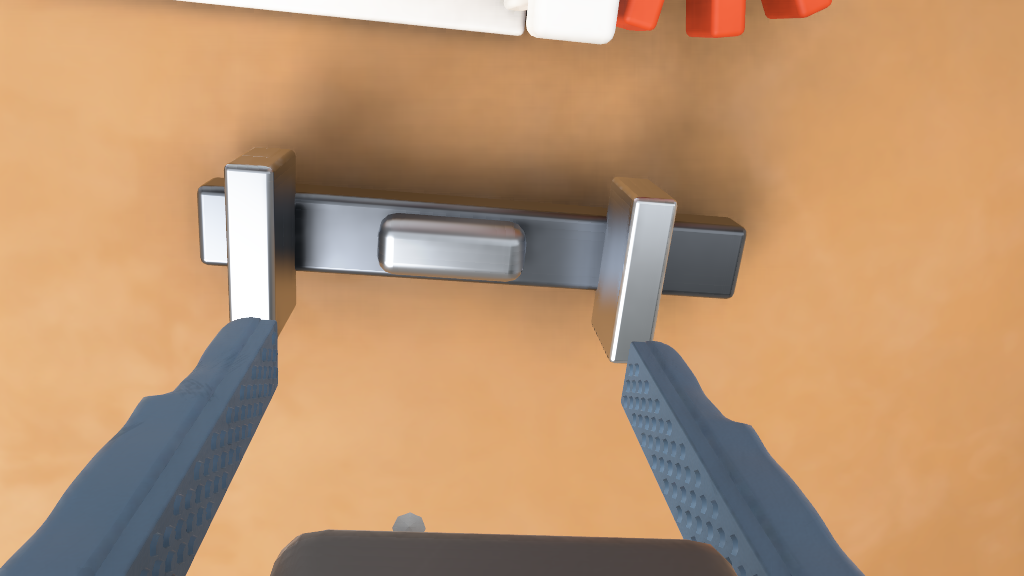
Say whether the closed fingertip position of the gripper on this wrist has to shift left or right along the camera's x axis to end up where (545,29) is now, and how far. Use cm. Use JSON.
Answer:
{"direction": "right", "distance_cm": 1.8}

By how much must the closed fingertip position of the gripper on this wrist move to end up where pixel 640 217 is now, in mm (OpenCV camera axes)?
(52, -39, 49)

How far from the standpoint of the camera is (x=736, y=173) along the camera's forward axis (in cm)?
27.6

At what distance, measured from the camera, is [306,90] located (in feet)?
0.830

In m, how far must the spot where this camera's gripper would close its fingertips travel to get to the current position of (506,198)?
0.118

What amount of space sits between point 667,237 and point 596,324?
48 mm

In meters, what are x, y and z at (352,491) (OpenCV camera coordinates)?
(-0.070, 0.089, 0.311)

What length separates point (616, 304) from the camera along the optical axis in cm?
22.8

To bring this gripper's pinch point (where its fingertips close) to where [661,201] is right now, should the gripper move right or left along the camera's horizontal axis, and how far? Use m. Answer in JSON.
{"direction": "right", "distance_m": 0.058}

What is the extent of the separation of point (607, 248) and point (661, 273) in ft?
0.088

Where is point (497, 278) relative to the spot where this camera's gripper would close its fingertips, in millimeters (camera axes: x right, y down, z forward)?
(8, -21, 74)

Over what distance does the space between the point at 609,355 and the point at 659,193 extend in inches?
2.15

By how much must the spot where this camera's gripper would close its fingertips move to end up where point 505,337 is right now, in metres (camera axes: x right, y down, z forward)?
(0.010, 0.003, 0.125)

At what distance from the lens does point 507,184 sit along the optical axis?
27.0 centimetres

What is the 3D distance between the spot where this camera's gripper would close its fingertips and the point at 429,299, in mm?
119

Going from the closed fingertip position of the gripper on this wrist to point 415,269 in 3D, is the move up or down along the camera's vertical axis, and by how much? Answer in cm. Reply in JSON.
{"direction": "up", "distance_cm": 2.4}

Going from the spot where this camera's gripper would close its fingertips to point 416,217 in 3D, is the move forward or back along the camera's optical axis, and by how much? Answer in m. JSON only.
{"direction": "forward", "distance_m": 0.070}

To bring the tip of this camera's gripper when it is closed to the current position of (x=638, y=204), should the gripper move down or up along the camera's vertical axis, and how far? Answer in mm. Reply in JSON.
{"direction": "up", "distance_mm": 43}

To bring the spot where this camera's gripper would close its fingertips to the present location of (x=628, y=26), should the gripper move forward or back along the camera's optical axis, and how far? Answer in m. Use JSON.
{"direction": "forward", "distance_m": 0.039}

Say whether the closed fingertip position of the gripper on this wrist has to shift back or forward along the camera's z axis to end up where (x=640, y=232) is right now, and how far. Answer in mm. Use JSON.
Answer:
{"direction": "forward", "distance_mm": 51}
